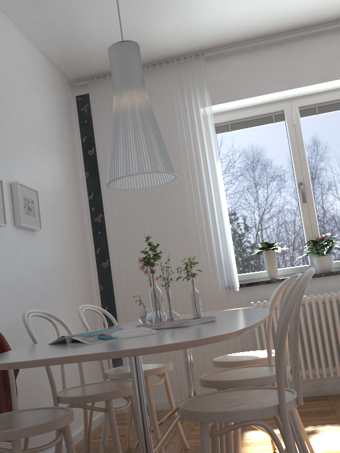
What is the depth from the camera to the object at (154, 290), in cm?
273.9
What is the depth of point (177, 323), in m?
2.10
